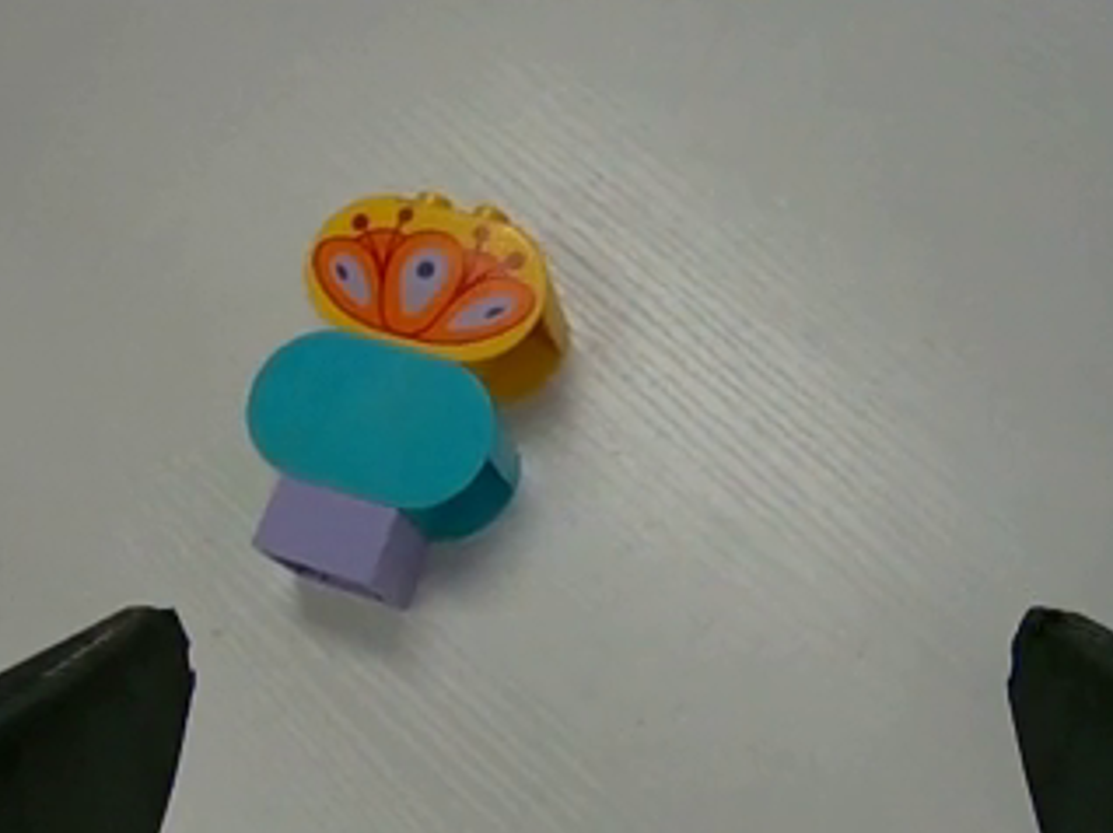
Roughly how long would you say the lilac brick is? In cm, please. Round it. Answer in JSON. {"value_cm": 4}
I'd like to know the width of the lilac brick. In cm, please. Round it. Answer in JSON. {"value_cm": 2}
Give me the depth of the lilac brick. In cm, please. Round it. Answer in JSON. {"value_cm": 32}
